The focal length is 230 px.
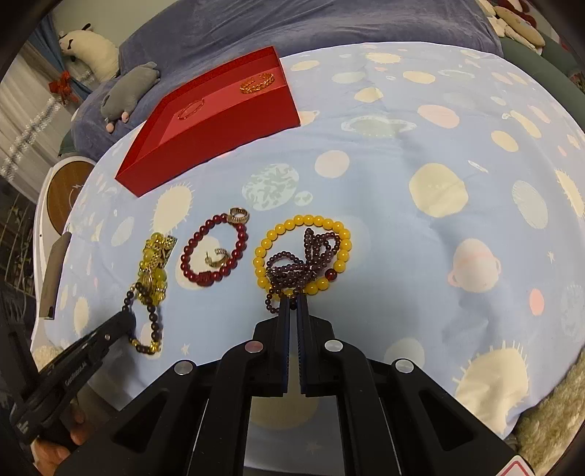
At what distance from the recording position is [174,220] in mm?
208

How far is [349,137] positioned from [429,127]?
0.08 meters

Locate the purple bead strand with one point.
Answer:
(293,271)

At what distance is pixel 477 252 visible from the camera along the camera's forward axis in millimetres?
109

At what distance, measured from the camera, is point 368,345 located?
0.12 meters

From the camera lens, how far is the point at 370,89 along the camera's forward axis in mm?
216

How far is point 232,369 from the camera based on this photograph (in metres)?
0.06

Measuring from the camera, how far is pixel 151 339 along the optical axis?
0.515ft

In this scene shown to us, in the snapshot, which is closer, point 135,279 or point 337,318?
point 337,318

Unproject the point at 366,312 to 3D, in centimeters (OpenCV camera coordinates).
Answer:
(4.2, 3.8, 12.4)

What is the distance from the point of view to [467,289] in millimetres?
105

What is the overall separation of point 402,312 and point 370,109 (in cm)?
20.0

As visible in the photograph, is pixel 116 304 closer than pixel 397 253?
No

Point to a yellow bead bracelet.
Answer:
(304, 253)

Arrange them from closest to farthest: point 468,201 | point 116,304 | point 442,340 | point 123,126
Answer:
point 442,340, point 468,201, point 116,304, point 123,126

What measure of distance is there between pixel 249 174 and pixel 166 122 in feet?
0.96

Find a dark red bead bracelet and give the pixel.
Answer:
(216, 253)

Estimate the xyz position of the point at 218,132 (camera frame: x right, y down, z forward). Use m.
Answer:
(-0.078, -0.117, 0.203)

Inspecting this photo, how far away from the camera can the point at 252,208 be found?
18.2cm

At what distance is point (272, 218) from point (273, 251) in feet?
0.09
